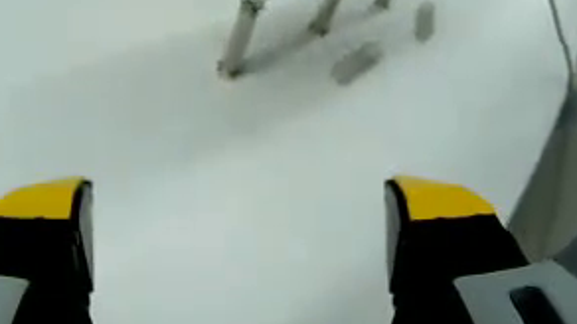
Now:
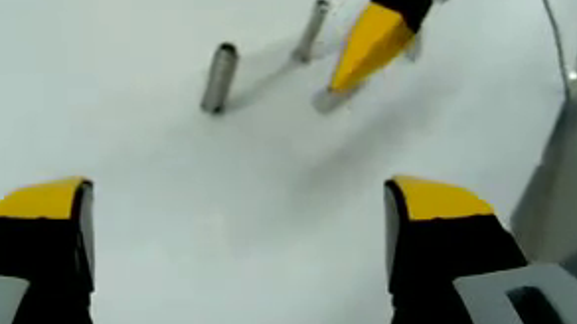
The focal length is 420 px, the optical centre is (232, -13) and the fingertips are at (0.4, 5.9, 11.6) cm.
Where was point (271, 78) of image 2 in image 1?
[283, 49]
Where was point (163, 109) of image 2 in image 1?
[168, 77]
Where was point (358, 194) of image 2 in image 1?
[360, 173]
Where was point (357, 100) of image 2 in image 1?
[365, 80]
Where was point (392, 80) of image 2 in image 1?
[400, 61]
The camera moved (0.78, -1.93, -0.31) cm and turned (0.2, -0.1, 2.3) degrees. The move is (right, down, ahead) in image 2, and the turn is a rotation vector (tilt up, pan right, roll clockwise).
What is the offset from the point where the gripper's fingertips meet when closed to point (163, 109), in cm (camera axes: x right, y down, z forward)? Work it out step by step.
Match in image 1: (168, 77)
Lens distortion: too large to triangulate
Estimated depth ≈ 27.3 cm
Right of the camera ≈ -4.7 cm
Down from the camera ≈ 8.2 cm
Offset = (right, down, depth) − fingertips = (-4.7, 8.2, 27.3) − (0.4, 5.9, 11.6) = (-5.1, 2.3, 15.7) cm
Would the fingertips close on that exact spot? no
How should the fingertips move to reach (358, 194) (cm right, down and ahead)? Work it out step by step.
Match in image 1: (360, 173)
Lens distortion: too large to triangulate
Estimated depth ≈ 24.3 cm
Right of the camera ≈ 8.3 cm
Down from the camera ≈ 13.6 cm
Offset = (right, down, depth) − fingertips = (8.3, 13.6, 24.3) − (0.4, 5.9, 11.6) = (7.9, 7.7, 12.7) cm
Would the fingertips close on that exact spot? no
